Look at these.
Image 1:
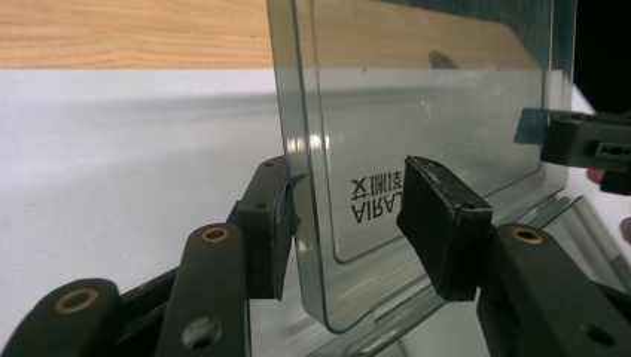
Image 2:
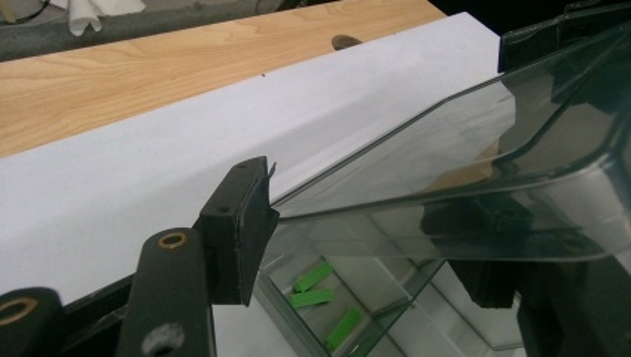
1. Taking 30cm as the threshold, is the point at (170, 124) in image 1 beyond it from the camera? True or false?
false
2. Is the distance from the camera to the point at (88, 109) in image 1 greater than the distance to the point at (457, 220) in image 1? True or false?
true
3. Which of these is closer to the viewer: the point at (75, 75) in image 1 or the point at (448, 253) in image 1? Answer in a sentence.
The point at (448, 253) in image 1 is closer.
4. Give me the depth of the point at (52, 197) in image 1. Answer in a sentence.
That's 10.4cm.
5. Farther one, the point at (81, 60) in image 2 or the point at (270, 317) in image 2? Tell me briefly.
The point at (81, 60) in image 2.
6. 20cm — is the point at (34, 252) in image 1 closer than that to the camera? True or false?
true
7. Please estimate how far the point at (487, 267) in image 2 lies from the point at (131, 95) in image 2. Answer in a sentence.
I get 26.3cm.
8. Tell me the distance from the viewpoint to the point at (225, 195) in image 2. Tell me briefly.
Looks like 8.4cm.
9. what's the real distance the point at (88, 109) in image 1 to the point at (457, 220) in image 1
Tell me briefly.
Estimated: 13.3cm.
